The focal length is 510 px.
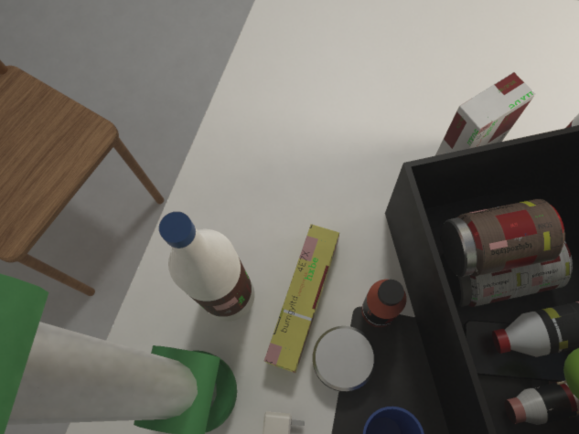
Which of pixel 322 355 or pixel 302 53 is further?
pixel 302 53

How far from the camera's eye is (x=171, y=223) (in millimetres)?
457

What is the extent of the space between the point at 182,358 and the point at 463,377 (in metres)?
0.310

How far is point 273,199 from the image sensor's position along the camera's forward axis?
2.582ft

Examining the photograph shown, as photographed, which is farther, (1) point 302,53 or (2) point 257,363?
(1) point 302,53

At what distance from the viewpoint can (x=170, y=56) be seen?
1968 mm

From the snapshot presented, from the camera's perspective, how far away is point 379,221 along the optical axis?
0.766 metres

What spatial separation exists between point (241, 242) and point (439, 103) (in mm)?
392

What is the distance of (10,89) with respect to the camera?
1.391 meters

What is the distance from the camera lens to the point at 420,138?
81.2cm

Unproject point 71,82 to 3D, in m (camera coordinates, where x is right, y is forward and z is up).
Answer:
(-0.827, 1.947, 0.509)

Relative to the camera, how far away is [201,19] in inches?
79.61

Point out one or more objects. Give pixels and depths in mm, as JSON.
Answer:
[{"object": "bottle", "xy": [207, 268], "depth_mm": 523}]

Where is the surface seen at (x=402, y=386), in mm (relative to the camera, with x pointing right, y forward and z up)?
(154, 681, -231)

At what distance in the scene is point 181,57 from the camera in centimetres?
196.4

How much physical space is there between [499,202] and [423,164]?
0.724 ft

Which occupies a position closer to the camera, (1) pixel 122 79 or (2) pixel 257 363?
(2) pixel 257 363

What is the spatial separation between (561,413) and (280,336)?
0.363 metres
